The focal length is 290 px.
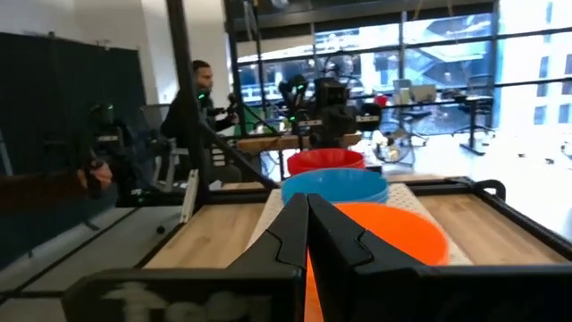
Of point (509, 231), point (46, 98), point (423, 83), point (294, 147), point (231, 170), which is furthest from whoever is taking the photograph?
point (423, 83)

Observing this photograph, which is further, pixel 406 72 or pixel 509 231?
pixel 406 72

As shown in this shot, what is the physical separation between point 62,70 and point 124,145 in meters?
2.359

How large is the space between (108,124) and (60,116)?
2.205m

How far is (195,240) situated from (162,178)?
1.957 metres

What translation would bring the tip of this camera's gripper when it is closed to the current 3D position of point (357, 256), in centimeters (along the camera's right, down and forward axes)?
(0.5, 0.2, -4.6)

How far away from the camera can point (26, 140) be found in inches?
87.62

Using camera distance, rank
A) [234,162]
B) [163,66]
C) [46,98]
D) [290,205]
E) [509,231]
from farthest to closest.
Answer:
[163,66] → [46,98] → [234,162] → [509,231] → [290,205]

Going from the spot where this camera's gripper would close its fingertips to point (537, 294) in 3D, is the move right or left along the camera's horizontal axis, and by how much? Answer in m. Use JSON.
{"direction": "right", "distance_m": 0.020}

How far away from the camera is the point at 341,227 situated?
7.8 centimetres

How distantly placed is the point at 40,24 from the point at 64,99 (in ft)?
2.592

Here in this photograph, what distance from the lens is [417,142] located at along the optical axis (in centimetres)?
490.6

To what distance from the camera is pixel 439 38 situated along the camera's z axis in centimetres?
449.0

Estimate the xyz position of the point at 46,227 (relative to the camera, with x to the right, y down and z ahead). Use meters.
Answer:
(-1.967, 0.558, 2.370)

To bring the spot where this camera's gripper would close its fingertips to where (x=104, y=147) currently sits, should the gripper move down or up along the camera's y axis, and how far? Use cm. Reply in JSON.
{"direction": "up", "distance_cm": 5.4}

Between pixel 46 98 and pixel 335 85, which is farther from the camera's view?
pixel 46 98

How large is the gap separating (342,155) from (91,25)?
3.877 m

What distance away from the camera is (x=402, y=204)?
0.392 meters

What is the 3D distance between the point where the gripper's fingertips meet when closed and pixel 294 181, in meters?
0.253

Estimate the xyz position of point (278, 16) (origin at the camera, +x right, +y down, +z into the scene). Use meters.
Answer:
(-0.108, -2.319, 4.699)

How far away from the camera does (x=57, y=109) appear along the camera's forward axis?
2.475 meters

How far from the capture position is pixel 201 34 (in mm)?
4245

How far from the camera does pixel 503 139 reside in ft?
15.119

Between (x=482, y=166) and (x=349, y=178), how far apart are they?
4.050m

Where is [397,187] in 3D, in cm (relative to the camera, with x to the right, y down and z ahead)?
(17.7, 4.3, 45.8)

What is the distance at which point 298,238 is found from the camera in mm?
71
